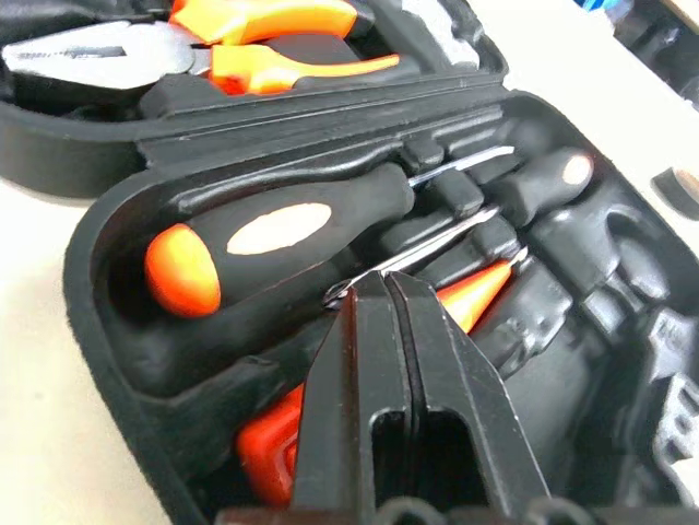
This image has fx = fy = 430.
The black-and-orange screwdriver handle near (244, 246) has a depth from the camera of 10cm.
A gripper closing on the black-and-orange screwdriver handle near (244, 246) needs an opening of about 2cm.
